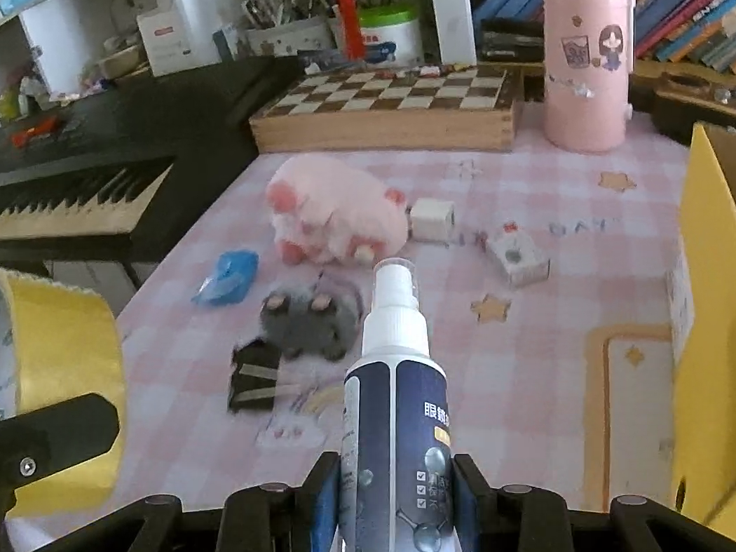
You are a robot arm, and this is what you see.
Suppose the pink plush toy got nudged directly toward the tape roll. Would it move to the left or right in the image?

left

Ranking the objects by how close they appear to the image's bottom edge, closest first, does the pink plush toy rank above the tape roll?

no

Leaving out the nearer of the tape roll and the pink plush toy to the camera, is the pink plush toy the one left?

yes

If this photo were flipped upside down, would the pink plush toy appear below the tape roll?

yes

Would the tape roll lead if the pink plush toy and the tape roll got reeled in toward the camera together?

yes

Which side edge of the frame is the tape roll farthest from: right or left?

right

